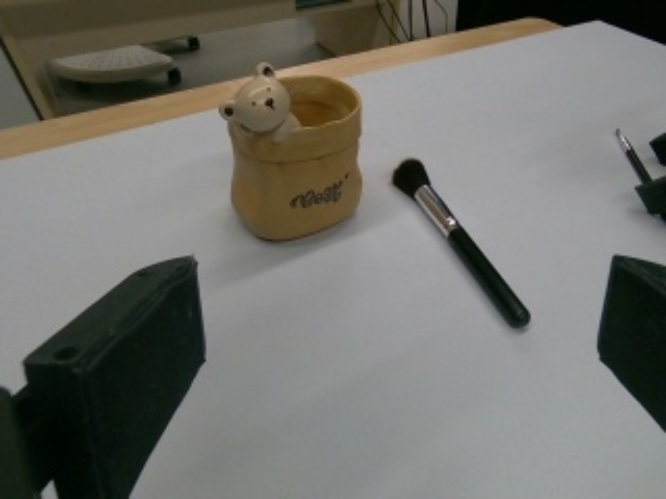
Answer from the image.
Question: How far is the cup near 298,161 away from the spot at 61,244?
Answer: 6.5 inches.

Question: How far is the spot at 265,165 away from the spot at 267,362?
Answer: 4.2 inches.

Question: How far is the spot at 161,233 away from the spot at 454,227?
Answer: 7.4 inches.

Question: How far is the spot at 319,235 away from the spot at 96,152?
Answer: 8.0 inches.

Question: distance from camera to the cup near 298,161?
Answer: 9.8 inches.

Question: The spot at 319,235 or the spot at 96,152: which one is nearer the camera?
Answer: The spot at 319,235.

